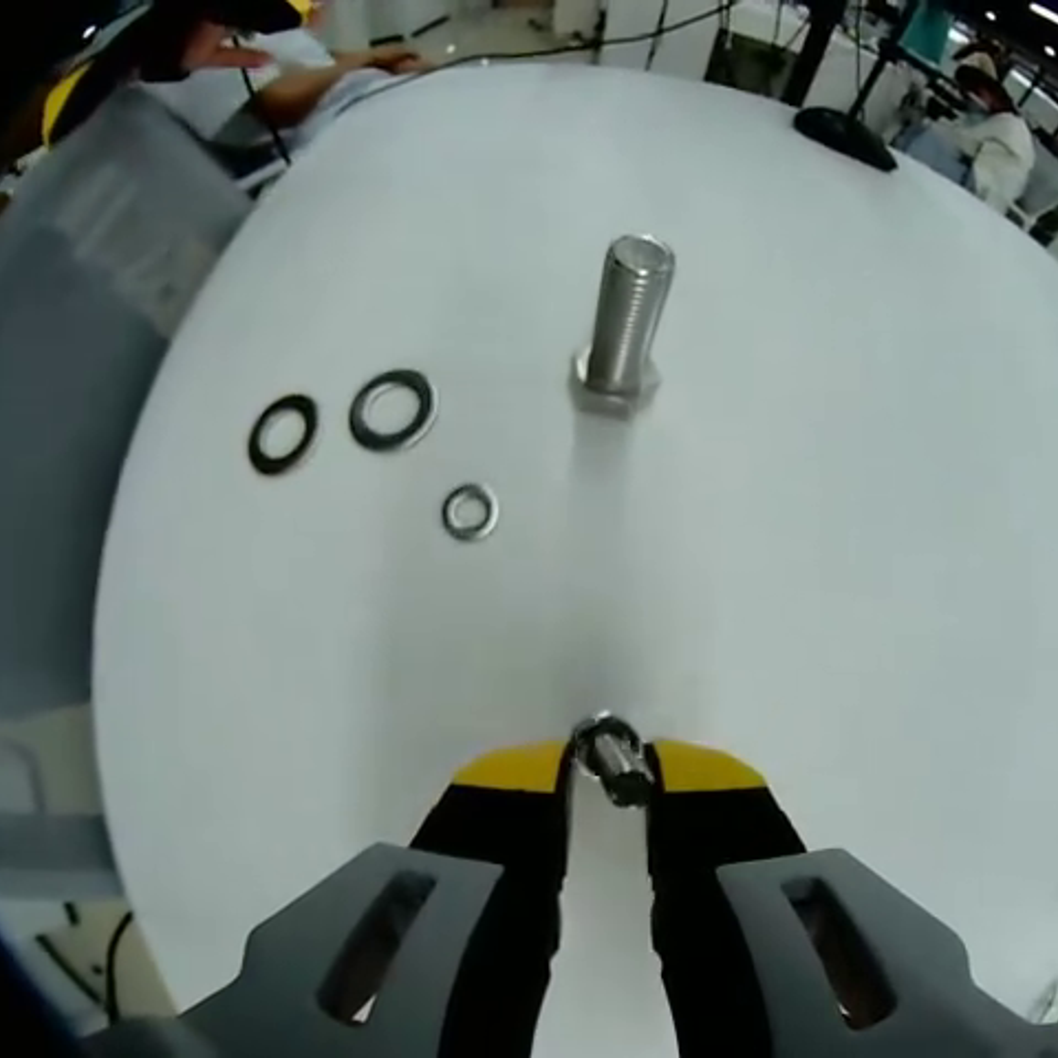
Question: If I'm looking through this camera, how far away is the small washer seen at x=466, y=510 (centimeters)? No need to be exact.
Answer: 15

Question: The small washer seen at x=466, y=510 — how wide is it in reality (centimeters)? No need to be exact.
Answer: 2

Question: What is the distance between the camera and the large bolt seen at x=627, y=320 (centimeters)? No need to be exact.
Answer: 12

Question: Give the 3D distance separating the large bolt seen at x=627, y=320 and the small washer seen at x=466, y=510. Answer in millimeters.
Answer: 79

